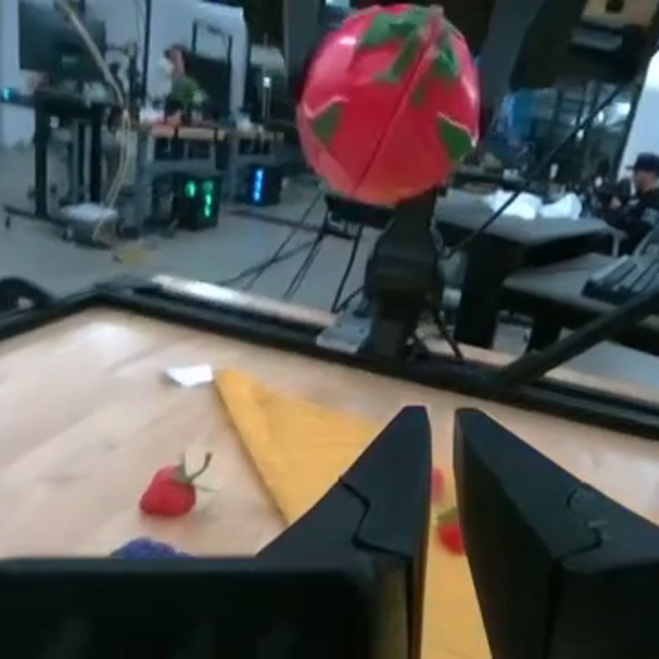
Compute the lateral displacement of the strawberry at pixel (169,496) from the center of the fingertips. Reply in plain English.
The lateral offset of the strawberry at pixel (169,496) from the gripper fingertips is 0.156 m to the left.
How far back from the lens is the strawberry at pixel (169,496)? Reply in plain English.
The camera is separated from the strawberry at pixel (169,496) by 0.387 m.
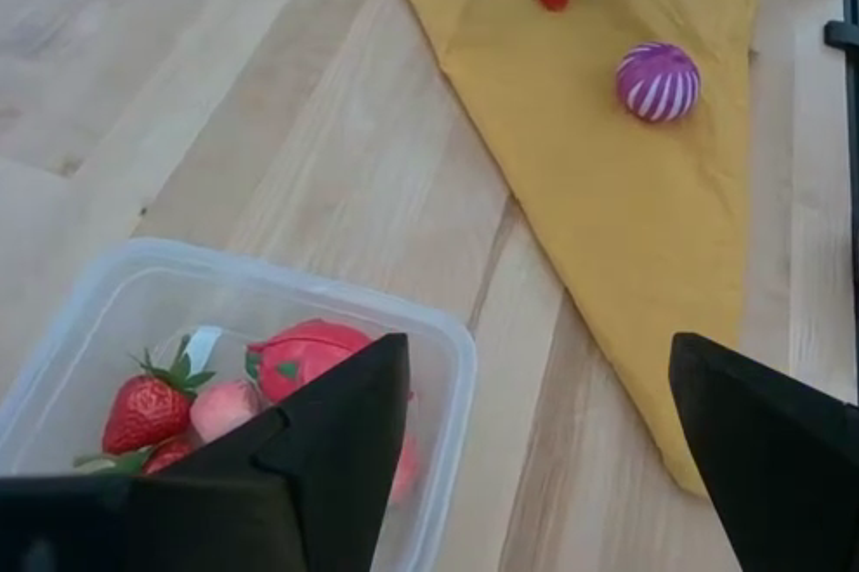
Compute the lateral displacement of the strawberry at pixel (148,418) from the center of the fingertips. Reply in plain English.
The lateral offset of the strawberry at pixel (148,418) from the gripper fingertips is 0.156 m to the left.
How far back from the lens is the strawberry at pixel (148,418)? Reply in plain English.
The camera is separated from the strawberry at pixel (148,418) by 0.235 m.
